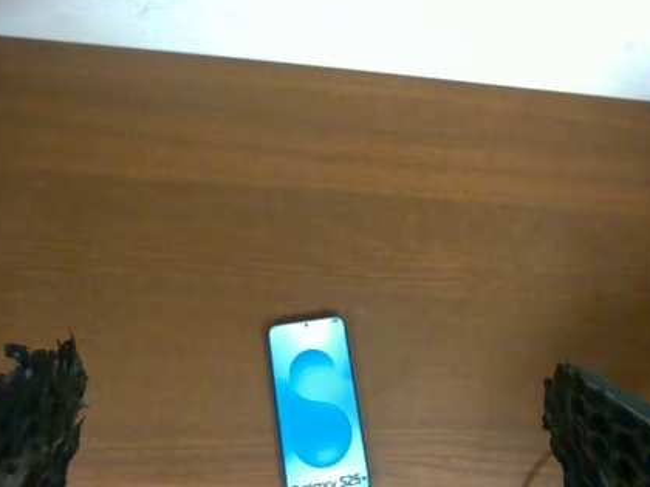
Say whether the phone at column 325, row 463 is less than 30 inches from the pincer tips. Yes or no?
Yes
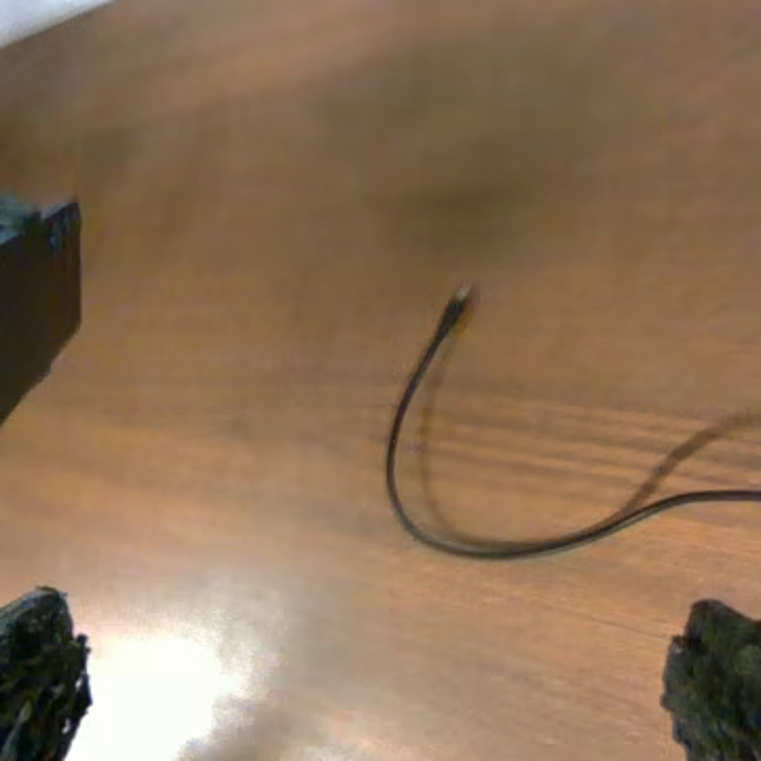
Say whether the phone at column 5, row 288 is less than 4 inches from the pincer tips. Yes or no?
No
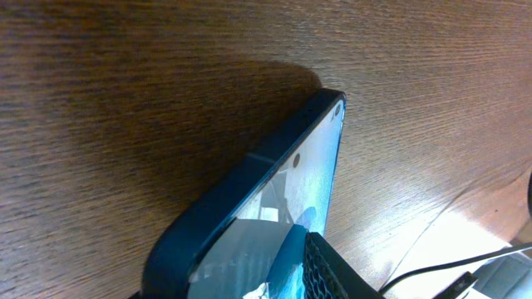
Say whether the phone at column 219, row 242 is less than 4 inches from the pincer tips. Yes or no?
Yes
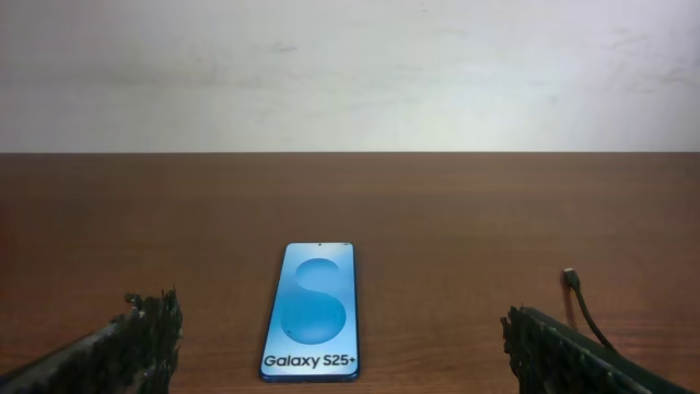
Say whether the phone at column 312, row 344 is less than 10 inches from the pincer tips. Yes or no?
Yes
